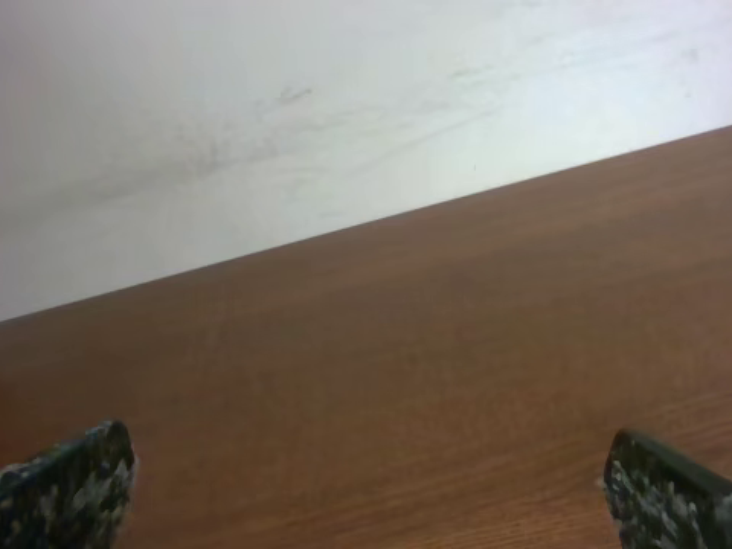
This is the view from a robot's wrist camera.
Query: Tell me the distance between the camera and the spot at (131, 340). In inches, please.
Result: About 20.7 inches.
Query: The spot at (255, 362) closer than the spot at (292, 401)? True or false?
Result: False.
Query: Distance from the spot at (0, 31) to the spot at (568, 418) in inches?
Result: About 25.2 inches.
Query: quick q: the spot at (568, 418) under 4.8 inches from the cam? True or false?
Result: False.
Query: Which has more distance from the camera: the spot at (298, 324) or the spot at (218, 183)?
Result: The spot at (218, 183).
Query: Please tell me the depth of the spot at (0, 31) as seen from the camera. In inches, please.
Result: About 20.2 inches.
